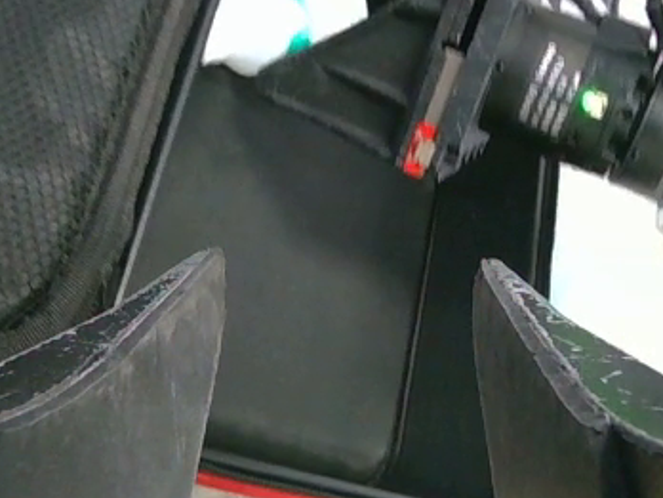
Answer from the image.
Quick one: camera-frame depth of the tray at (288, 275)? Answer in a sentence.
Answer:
Relative to the camera, the tray at (288, 275) sits at a depth of 14.6 inches.
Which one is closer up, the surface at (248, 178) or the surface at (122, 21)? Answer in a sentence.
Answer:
Looking at the surface at (248, 178) and the surface at (122, 21), the camera sits closer to the surface at (122, 21).
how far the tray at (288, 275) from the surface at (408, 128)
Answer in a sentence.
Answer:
The distance from the tray at (288, 275) to the surface at (408, 128) is 4.6 inches.
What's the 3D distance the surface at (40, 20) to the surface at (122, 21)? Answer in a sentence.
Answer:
The real-world distance between the surface at (40, 20) and the surface at (122, 21) is approximately 0.9 inches.
